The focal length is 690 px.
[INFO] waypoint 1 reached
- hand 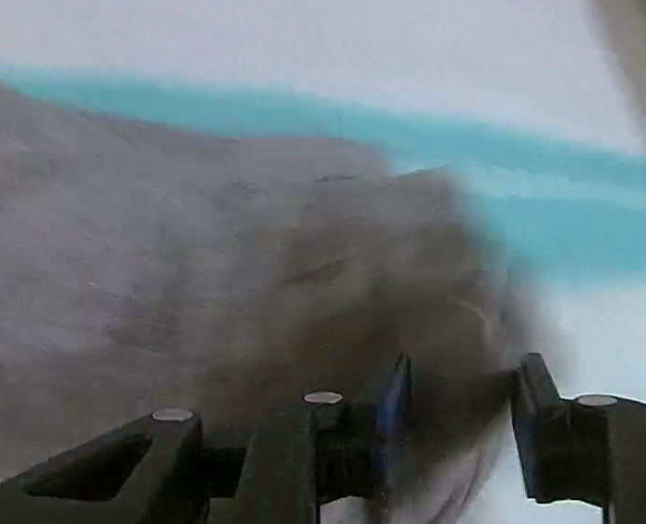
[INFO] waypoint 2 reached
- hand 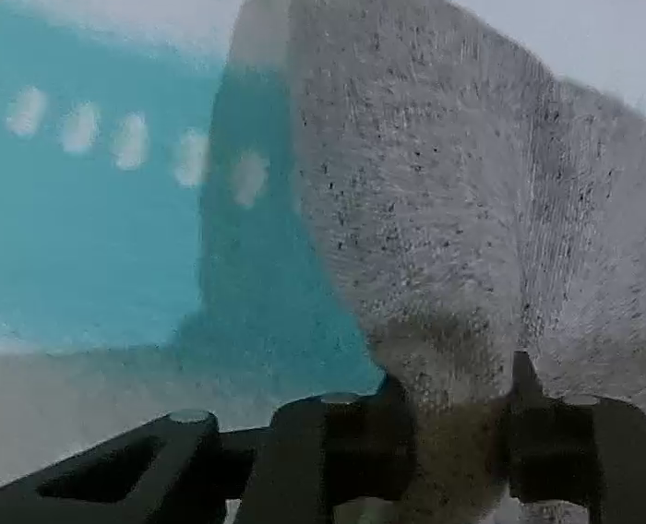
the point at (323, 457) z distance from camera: 3.6 inches
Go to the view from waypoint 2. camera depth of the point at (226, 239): 7.5 inches
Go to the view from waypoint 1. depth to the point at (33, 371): 8.9 inches
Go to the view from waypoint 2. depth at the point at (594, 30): 11.3 inches
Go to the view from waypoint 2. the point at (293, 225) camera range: 7.8 inches
